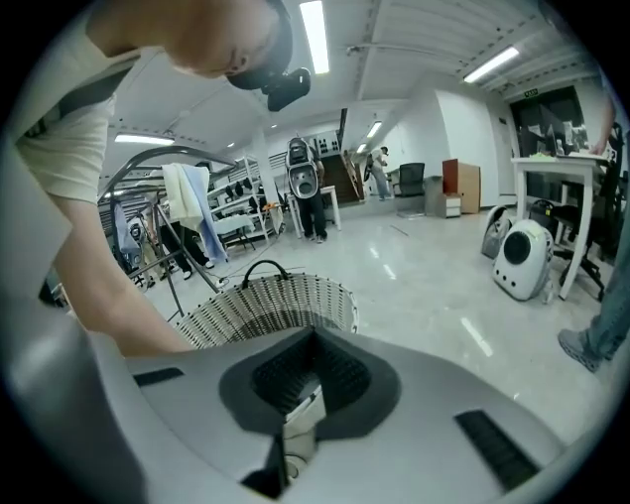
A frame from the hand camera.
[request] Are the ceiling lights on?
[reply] Yes, they are lit.
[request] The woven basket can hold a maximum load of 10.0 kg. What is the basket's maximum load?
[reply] The basket's maximum load is 10.0 kg.
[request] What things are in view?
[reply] A woven basket, people, hanging cloths, a metal rack, shelves, a white table, an office chair, cabinets and a white device with a round dark panel on the floor.
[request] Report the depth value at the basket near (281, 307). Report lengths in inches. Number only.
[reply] 18.1
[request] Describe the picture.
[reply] A fisheye view of a bright white workroom shows a person in a dark cap leaning over beside a woven basket, with other people, racks and furniture behind.
